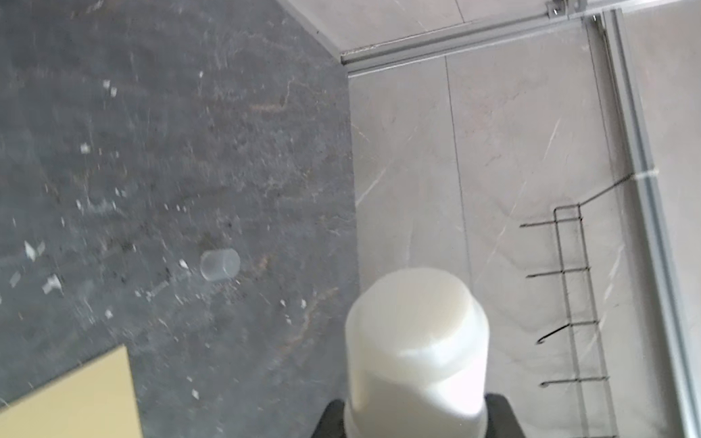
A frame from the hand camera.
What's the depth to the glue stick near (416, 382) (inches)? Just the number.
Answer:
2.6
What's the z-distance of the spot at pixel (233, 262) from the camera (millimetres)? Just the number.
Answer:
473
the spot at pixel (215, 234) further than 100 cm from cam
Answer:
No.
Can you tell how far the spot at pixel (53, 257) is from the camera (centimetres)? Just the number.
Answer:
33.3
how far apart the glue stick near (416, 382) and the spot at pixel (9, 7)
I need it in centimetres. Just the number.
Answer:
37.0
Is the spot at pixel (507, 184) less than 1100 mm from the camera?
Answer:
Yes.
